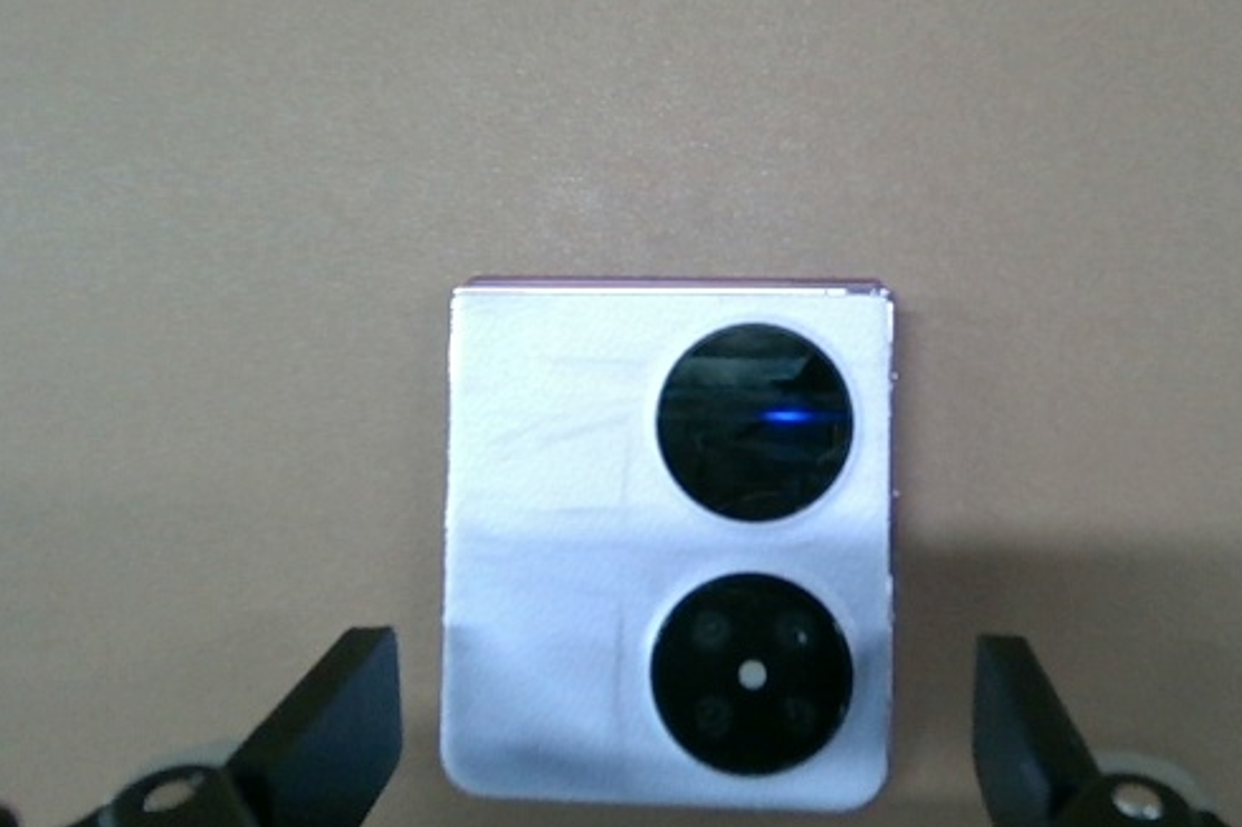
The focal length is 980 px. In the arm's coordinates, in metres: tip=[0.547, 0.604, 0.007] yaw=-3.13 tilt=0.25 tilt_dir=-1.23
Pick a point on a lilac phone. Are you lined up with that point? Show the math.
Lilac phone: pixel (671, 545)
Spot straight below the gripper: (695, 658)
Error right in the image ≈ -0.001 m
Error up in the image ≈ 0.021 m
Image right, in the arm's axes = (cos(yaw), sin(yaw)) = (cos(-3.13), sin(-3.13)) = (-1.000, -0.012)
Image up, in the arm's axes = (-sin(yaw), cos(yaw)) = (0.012, -1.000)
Move = error right × image right + error up × image up = -0.001 × (-1.000, -0.012) + 0.021 × (0.012, -1.000) = (0.001, -0.021) m
Target = tip + move = (0.547, 0.604) + (0.001, -0.021) = (0.548, 0.583) m
Distance to move = √(0.001² + (-0.021)²) = 0.021 m
Lined up (within 0.02 m)? 0.021 ≥ 0.02, so no
